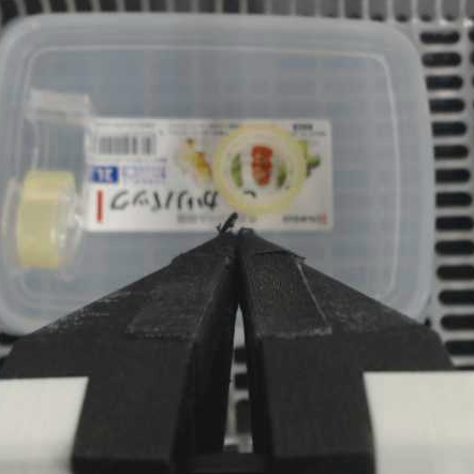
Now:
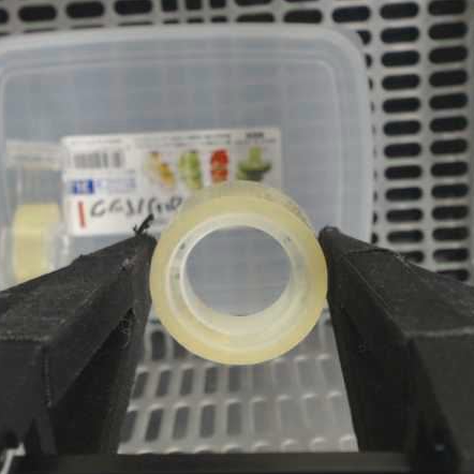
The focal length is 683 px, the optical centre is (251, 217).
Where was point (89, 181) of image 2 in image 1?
[113, 168]
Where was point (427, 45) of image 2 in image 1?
[471, 94]
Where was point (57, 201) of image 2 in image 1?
[76, 174]
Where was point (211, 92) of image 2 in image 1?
[257, 81]
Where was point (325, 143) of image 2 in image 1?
[380, 140]
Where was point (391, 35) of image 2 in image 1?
[434, 85]
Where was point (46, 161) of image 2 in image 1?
[72, 116]
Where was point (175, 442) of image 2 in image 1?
out of view
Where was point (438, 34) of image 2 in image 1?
out of view
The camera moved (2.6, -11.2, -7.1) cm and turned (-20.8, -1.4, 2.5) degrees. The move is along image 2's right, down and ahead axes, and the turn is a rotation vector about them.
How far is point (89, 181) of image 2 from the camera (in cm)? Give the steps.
In image 1: (113, 168)
Lens distortion: small
With the camera's turn undone = (113, 168) rotated by (20.8, 1.4, -2.5) degrees = (110, -92)
Disparity in y = -92 - 181 = -273 px
Pixels from centre = -92 - 217 = -309 px
Depth = (focal length × move down - pixels from centre × move ahead) / disparity = (683 × (-11.2) - (-309) × (-7.1)) / (-273) = (-7649.6 - 2193.9) / (-273) = -9843.5 / (-273) = 36.1 cm
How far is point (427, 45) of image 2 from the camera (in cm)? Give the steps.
In image 1: (471, 94)
Lens distortion: small
With the camera's turn undone = (471, 94) rotated by (20.8, 1.4, -2.5) degrees = (512, -208)
Disparity in y = -208 - 45 = -253 px
Pixels from centre = -208 - 217 = -425 px
Depth = (focal length × move down - pixels from centre × move ahead) / disparity = (683 × (-11.2) - (-425) × (-7.1)) / (-253) = (-7649.6 - 3017.5) / (-253) = -10667.1 / (-253) = 42.2 cm
